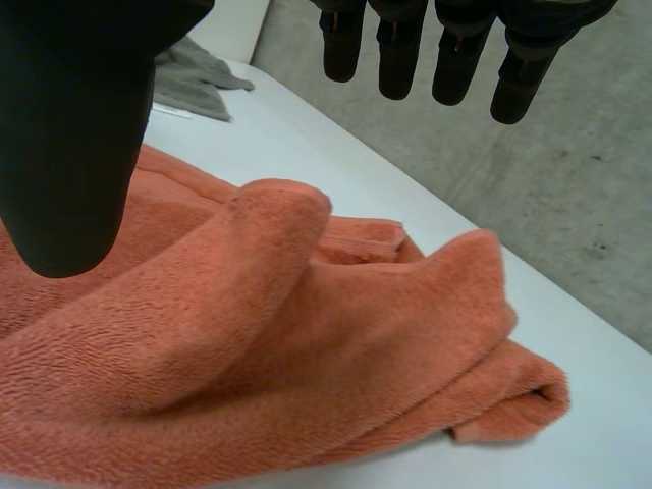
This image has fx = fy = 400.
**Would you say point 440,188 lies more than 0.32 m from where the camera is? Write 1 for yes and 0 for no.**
1

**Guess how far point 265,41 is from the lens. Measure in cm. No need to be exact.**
90 cm.

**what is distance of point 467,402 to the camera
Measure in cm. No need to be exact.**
24 cm.

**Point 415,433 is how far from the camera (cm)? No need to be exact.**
22 cm.

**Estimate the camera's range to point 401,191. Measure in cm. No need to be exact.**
61 cm.

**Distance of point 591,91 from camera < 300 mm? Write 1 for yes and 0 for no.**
0

